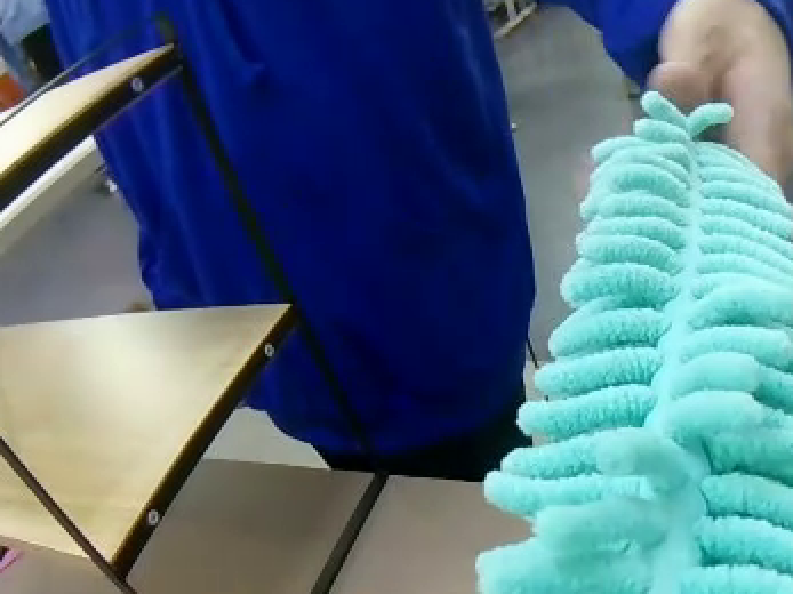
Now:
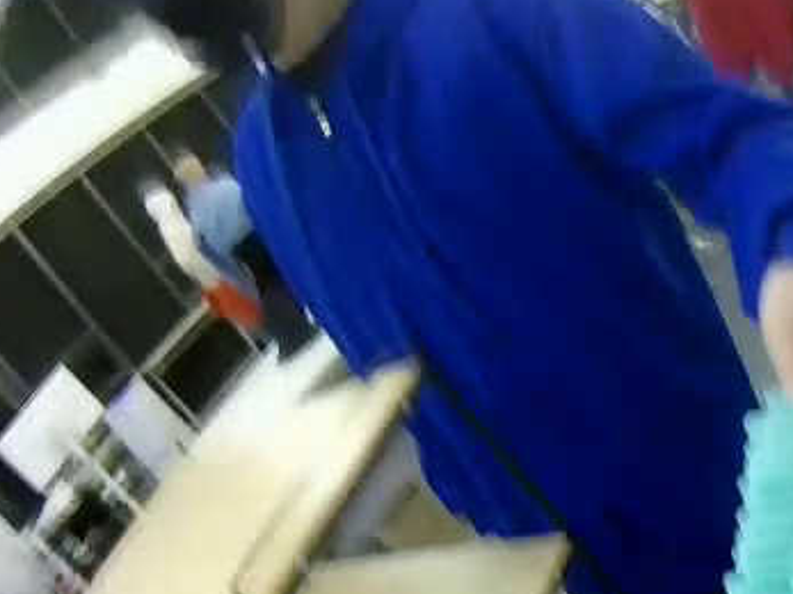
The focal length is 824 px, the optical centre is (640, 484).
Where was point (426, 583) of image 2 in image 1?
[116, 347]
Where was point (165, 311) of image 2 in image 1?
out of view
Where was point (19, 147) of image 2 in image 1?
out of view
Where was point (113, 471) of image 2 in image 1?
out of view
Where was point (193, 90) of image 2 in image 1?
out of view
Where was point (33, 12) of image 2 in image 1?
out of view
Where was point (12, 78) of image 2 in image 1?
out of view
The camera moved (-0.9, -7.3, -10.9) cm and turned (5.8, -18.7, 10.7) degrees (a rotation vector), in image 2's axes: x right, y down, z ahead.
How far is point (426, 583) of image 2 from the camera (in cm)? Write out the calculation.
Match in image 1: (116, 347)
Lens distortion: too large to triangulate
Depth ~ 69.6 cm
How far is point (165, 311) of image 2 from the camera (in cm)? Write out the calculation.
Match in image 1: out of view, so can't triangulate
Depth ~ 581.8 cm
